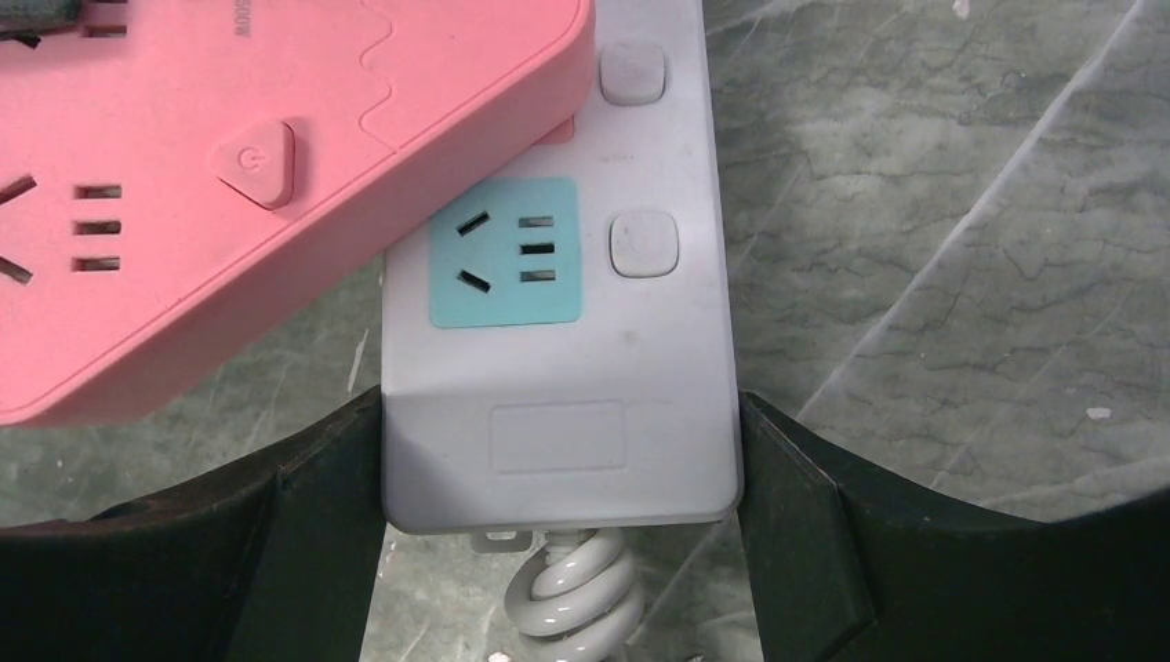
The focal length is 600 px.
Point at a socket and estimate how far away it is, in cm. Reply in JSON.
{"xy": [505, 233], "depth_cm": 12.8}
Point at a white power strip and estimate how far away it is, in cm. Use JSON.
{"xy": [558, 364], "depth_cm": 12.5}
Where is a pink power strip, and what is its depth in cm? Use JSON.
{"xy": [242, 137], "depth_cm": 10.0}
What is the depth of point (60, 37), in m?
0.106
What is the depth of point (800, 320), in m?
0.162
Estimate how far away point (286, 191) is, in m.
0.099
